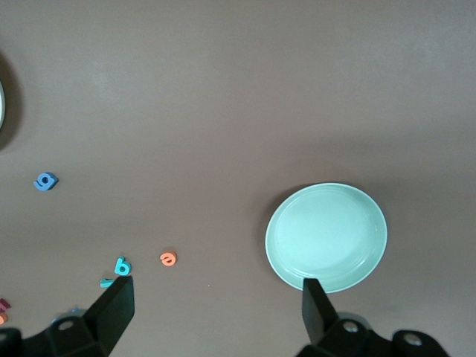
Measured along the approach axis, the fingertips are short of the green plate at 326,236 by 31.7 cm.
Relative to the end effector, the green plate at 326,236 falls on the right.
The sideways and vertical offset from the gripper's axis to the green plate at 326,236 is 16.2 cm to the right and 7.5 cm down.
